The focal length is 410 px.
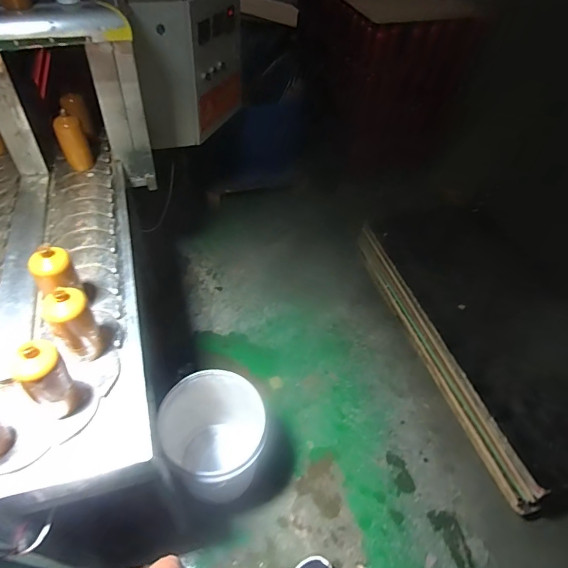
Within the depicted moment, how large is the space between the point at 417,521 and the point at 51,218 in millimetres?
1462

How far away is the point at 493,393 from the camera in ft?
4.496

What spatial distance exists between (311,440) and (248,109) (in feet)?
5.430

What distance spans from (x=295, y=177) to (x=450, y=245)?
948 millimetres

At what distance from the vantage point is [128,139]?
4.306 feet

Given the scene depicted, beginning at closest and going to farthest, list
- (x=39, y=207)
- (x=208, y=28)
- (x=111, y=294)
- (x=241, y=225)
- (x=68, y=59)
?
(x=111, y=294) < (x=39, y=207) < (x=208, y=28) < (x=68, y=59) < (x=241, y=225)

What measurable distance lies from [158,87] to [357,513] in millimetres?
1607

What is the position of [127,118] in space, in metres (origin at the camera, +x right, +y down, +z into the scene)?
(-0.493, -0.518, 1.269)

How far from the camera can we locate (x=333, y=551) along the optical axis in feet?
4.106

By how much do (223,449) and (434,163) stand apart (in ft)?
5.434

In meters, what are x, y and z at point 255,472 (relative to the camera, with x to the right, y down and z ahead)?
(-0.097, 0.643, 1.374)

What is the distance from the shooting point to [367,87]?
205.4cm

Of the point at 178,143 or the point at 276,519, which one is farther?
the point at 178,143

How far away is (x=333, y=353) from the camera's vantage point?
172.9cm

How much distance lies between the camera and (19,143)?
46.53 inches

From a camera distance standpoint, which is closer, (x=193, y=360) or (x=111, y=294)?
(x=111, y=294)

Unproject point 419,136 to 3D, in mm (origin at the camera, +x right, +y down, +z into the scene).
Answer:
(706, -765, 2188)

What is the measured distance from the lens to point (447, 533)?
1.306m

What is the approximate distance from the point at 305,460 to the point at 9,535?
936mm

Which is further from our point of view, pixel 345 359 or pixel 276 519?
pixel 345 359

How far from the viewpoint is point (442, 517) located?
4.389 feet

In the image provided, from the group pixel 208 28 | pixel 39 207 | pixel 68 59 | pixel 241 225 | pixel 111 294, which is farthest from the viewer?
pixel 241 225

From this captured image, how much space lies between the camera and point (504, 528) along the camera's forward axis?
135.8 cm
